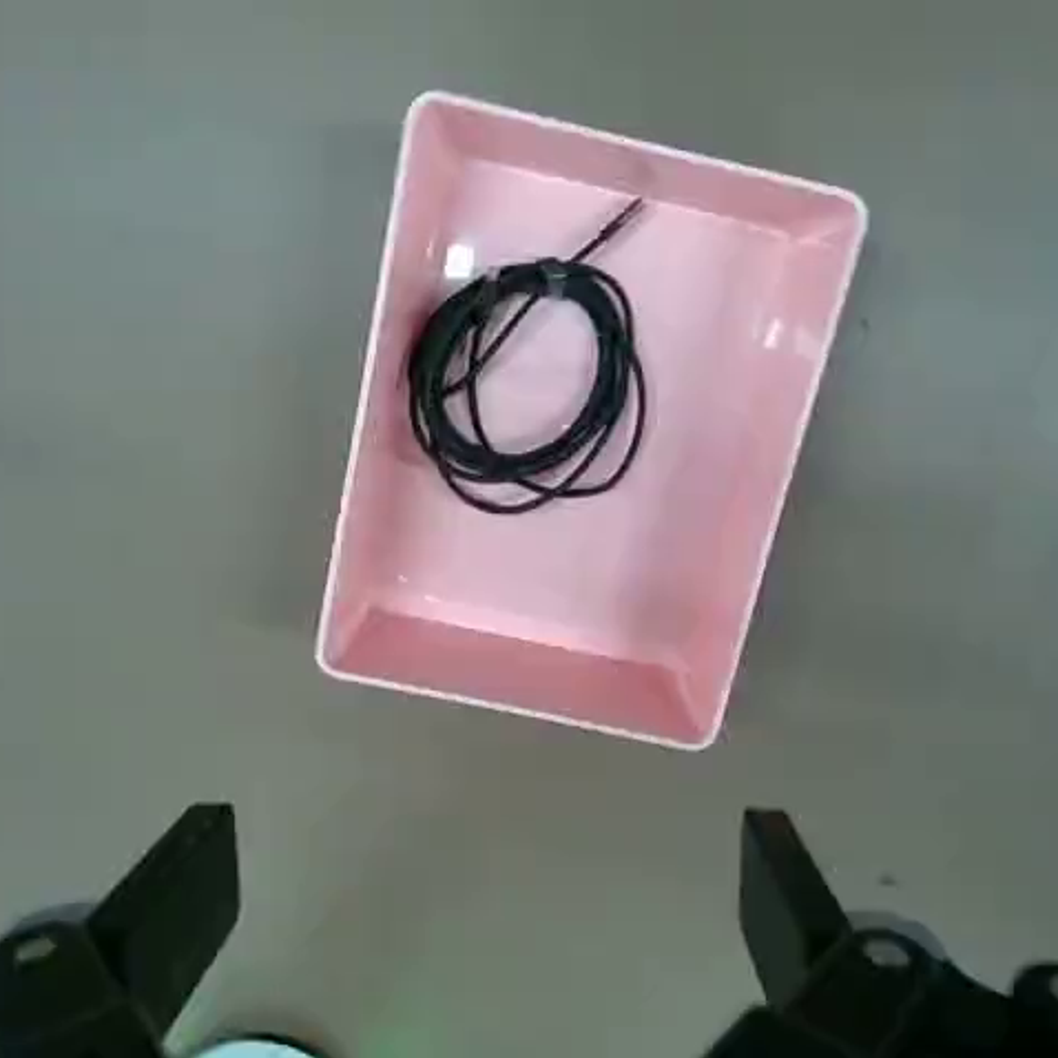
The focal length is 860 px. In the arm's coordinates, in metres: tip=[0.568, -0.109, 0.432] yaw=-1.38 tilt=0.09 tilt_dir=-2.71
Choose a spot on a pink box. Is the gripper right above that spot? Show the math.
Pink box: at (596, 614)
Going straight down, the gripper lands at: (524, 483)
Offset right in the picture ≈ 0.049 m
Offset up in the picture ≈ -0.093 m
Picture right, in the arm's axes = (cos(yaw), sin(yaw)) = (cos(-1.38), sin(-1.38)) = (0.190, -0.982)
Picture up, in the arm's axes = (-sin(yaw), cos(yaw)) = (0.982, 0.190)
Move = offset right * picture right + offset up * picture up = 0.049 * (0.190, -0.982) + (-0.093) * (0.982, 0.190) = (-0.082, -0.066) m
Target = tip + move = (0.568, -0.109) + (-0.082, -0.066) = (0.486, -0.175) m
Length of the move = sqrt((-0.082)^2 + (-0.066)^2) = 0.105 m
Lined up (within 0.02 m)? 0.105 >= 0.02, so no
